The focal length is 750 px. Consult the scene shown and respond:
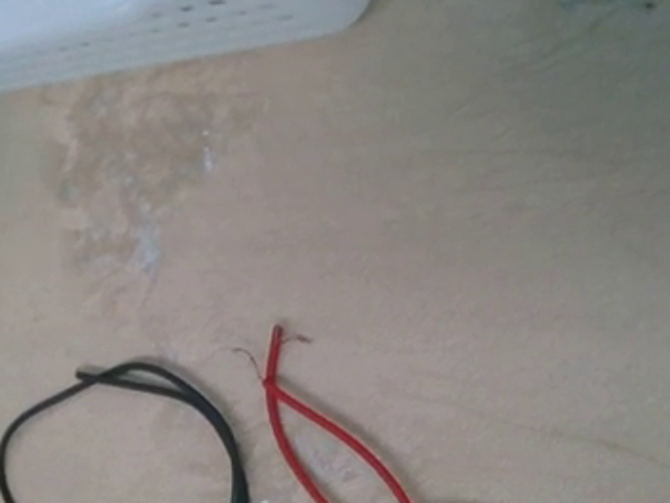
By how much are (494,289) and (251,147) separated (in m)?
0.11

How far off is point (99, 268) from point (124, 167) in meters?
0.04

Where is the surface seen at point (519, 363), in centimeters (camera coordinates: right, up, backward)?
(5.7, -3.5, -23.7)

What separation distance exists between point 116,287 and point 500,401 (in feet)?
0.52

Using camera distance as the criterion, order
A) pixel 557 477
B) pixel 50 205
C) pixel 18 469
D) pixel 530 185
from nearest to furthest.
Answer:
pixel 557 477 → pixel 530 185 → pixel 18 469 → pixel 50 205

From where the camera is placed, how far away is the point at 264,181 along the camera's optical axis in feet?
0.93

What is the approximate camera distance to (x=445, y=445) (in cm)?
23.9

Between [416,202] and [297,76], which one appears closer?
[416,202]

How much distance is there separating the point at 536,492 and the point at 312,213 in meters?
0.12

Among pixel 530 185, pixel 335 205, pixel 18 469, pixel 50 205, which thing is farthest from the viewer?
pixel 50 205

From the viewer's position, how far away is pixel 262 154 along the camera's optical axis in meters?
0.29

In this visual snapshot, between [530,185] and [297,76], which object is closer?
[530,185]

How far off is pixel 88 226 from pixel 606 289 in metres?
0.20

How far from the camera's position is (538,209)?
9.68 inches

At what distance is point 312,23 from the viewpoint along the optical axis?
0.27 metres

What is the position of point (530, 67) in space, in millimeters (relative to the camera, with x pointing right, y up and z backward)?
(63, 59, -257)

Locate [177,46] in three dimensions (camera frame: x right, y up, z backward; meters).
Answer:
(-0.058, 0.075, -0.278)

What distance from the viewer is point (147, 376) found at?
28.4 cm

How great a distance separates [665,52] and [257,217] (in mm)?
142

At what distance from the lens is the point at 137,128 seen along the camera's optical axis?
312mm

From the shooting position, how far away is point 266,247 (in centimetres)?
27.8

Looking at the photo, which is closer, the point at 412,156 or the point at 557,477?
the point at 557,477

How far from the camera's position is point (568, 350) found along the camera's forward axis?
0.23m
